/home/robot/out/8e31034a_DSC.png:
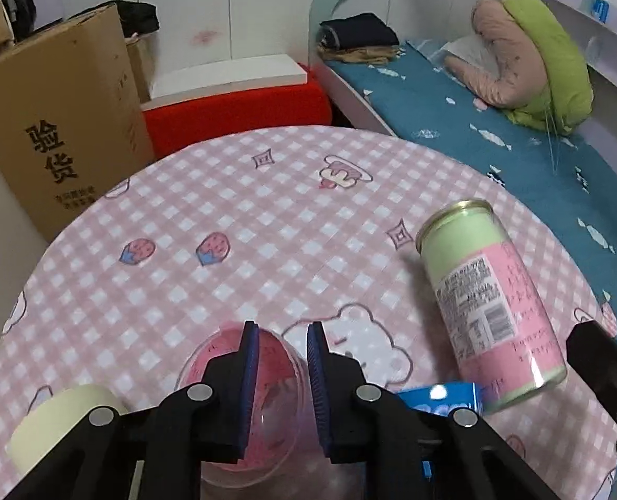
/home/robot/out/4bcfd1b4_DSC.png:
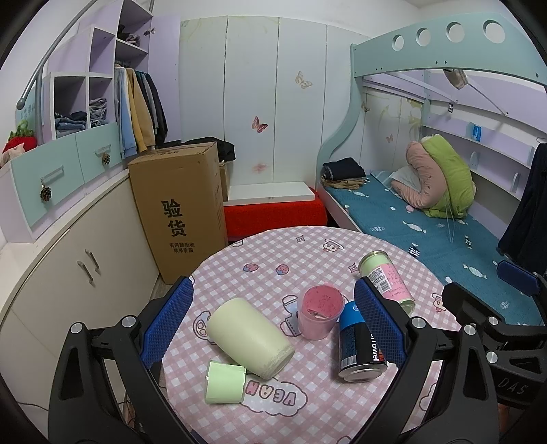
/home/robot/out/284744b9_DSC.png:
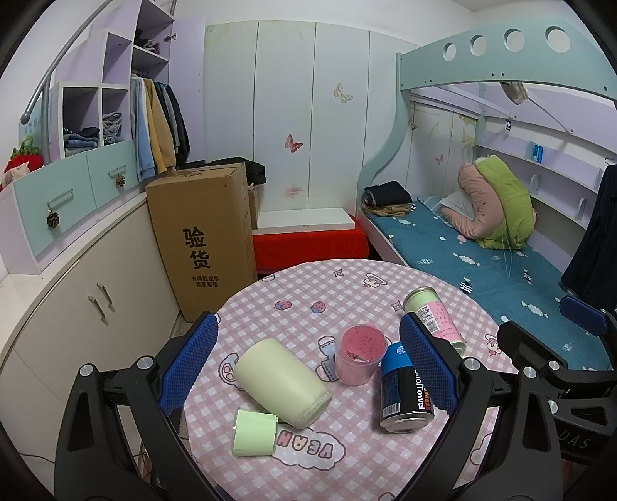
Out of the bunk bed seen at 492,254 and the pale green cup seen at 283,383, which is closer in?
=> the pale green cup
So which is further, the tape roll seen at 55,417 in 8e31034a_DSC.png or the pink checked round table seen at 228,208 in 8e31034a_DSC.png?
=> the pink checked round table
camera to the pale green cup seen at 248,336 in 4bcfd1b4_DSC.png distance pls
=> 0.221 m
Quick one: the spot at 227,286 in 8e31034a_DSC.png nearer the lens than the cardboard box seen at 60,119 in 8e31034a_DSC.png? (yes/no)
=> yes
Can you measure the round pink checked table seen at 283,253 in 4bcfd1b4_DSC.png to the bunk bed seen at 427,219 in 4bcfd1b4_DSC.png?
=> 1.232 m
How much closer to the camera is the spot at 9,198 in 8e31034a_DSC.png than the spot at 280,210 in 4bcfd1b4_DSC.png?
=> 0.787 m
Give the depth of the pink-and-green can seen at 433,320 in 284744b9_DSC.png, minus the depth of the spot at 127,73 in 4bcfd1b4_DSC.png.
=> -0.458 m
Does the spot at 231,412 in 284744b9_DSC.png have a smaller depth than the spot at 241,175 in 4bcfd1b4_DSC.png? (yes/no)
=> yes
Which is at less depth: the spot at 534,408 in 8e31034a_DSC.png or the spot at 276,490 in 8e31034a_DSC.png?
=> the spot at 276,490 in 8e31034a_DSC.png
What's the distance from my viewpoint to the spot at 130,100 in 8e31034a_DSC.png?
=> 0.821 m
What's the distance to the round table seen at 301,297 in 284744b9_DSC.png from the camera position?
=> 0.457 m
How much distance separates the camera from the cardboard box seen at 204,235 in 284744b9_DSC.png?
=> 1.002 m
